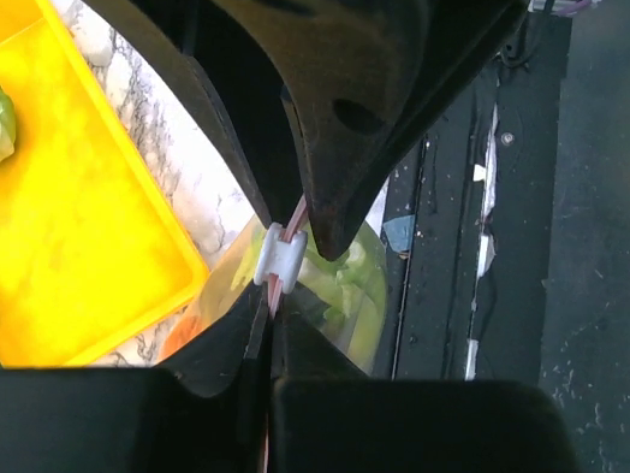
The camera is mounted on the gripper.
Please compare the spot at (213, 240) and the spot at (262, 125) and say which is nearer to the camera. spot at (262, 125)
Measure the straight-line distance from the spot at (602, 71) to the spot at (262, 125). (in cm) 48.7
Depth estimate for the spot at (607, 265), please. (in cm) 43.8
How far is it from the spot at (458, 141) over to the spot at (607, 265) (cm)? 17.5
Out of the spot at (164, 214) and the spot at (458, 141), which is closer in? spot at (164, 214)
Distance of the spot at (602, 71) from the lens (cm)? 46.8
